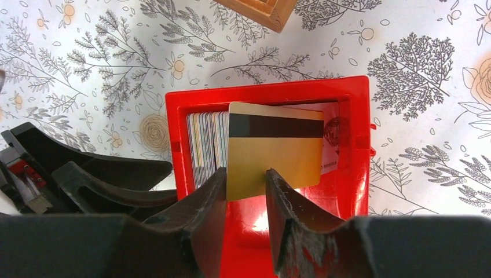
- Does reaching the yellow-tan card mean moving the hand left or right?
[A] right [B] left
- [A]
- How far should the end effector advance along its axis to be level with the yellow-tan card?
- 0.5 in
